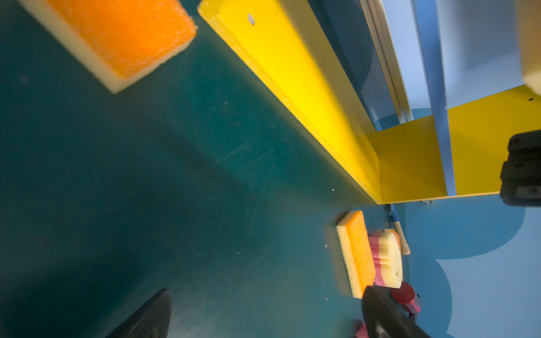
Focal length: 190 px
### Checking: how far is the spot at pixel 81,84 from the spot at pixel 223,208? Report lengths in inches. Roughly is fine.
4 in.

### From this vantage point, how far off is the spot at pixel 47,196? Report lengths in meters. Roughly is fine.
0.08 m.

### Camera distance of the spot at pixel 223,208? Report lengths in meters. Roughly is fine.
0.15 m.

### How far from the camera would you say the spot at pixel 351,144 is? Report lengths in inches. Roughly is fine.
14 in.

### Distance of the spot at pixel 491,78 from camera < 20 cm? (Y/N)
N.

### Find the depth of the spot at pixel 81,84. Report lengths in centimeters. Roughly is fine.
10 cm.

